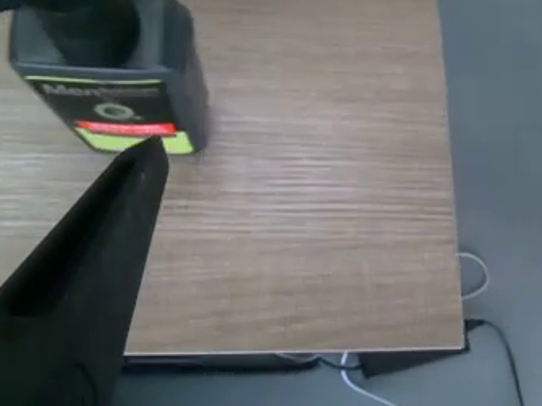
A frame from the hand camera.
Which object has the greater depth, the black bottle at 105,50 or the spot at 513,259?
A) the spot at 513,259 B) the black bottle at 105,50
A

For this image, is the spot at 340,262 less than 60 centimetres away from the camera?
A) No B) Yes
B

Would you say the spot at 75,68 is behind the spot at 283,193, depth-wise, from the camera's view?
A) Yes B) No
B

